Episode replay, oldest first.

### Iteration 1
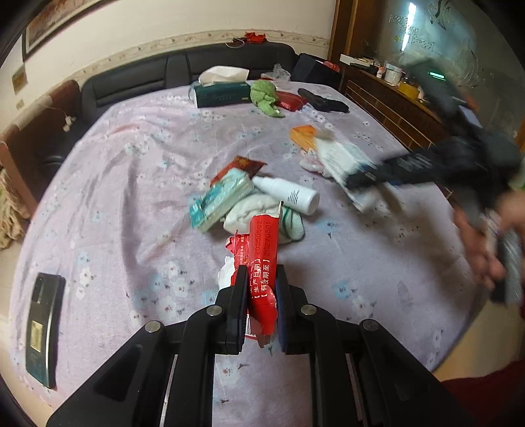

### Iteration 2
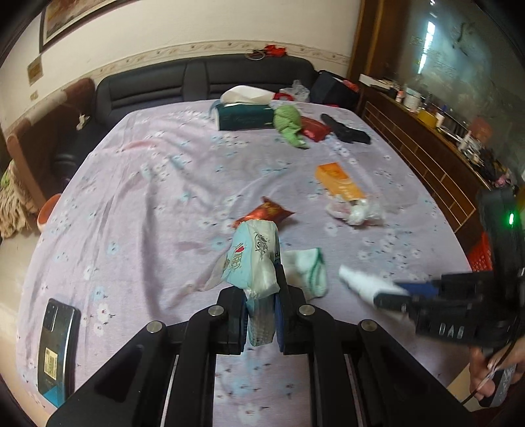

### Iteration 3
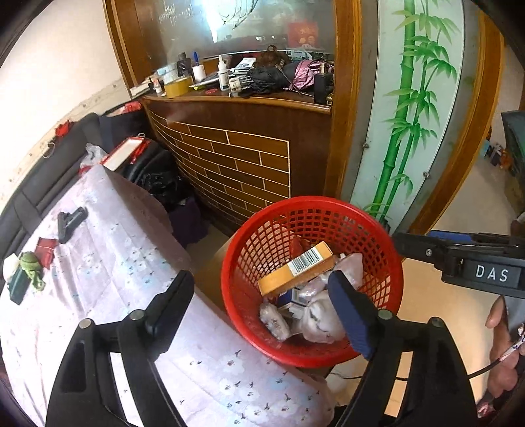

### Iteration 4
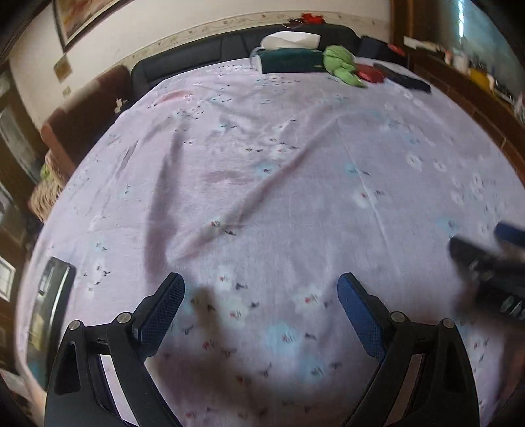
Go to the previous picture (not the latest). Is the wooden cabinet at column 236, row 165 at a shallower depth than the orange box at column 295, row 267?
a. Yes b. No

b

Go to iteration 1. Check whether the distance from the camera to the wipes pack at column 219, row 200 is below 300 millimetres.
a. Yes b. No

a

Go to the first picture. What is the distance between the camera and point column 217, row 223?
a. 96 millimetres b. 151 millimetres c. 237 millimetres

c

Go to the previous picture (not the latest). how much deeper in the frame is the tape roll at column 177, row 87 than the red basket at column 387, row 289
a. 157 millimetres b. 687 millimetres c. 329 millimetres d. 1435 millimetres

c

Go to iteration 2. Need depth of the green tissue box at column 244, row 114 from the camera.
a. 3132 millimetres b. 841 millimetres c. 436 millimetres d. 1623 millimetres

c

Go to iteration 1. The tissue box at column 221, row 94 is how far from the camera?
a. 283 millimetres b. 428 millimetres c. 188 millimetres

b

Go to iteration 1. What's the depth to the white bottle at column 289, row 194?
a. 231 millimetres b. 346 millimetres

a

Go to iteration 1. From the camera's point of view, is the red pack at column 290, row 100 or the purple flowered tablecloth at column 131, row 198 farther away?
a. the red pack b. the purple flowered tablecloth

a

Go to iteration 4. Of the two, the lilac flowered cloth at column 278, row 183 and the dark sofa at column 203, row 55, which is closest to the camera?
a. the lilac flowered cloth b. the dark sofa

a

